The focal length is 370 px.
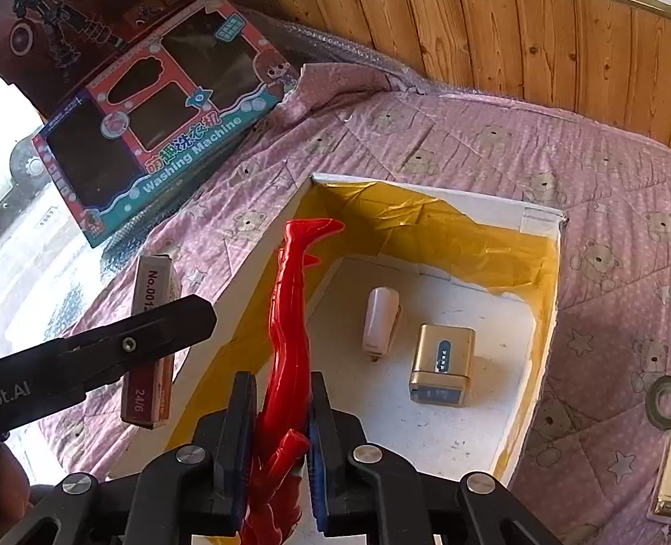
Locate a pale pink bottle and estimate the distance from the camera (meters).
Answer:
[381,327], 0.321 meters

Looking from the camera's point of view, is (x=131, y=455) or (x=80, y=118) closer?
(x=131, y=455)

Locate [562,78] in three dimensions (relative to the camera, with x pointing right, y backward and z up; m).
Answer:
(0.373, -0.453, 0.303)

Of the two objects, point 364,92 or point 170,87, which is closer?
point 170,87

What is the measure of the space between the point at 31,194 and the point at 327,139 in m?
4.42

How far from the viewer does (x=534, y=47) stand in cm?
44.3

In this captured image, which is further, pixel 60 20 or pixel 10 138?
pixel 10 138

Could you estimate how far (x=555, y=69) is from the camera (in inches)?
17.68

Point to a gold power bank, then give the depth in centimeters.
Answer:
[442,365], 27.0 centimeters

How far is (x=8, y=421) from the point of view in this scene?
62 millimetres

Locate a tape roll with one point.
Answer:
(665,400)

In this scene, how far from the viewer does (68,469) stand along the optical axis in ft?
1.05

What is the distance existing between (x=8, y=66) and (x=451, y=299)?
0.83 m

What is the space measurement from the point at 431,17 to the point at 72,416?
0.80 m

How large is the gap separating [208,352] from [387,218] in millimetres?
191

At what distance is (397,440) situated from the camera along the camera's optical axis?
11.28 inches

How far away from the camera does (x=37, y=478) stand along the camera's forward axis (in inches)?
12.56

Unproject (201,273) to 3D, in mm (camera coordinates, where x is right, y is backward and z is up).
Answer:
(-174, -466, 0)

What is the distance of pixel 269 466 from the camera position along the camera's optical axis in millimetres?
91

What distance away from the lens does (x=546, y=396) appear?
27.3 cm
